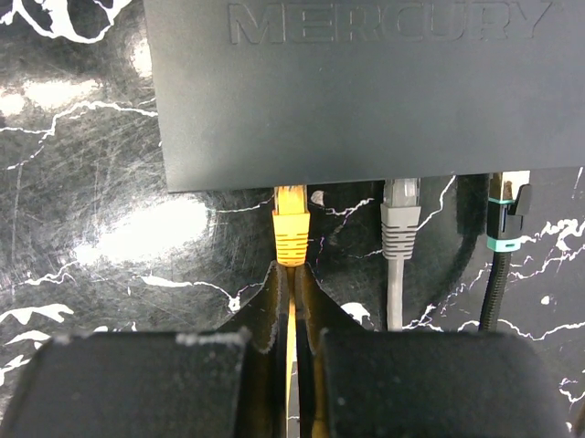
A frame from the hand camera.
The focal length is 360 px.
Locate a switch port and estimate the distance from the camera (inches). column 292, row 181, 4.7 inches
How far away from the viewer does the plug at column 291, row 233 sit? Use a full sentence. From the viewpoint of this photo, the plug at column 291, row 233 is 5.4 inches away.
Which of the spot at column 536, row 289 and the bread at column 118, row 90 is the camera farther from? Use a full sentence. I can't see the bread here.
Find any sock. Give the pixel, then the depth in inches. The camera can't see the sock from here.
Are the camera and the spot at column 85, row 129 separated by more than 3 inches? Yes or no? Yes
